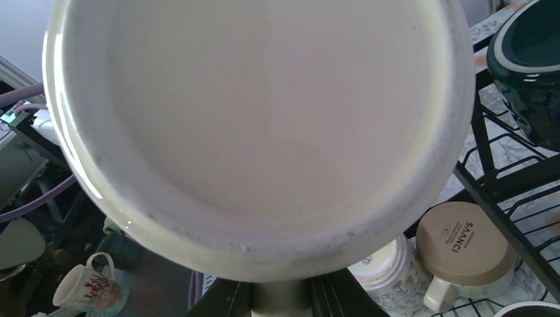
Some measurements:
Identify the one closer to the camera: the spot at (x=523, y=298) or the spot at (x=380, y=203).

the spot at (x=380, y=203)

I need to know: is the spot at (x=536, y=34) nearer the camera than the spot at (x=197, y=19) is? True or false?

false

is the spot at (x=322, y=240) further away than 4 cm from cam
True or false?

true

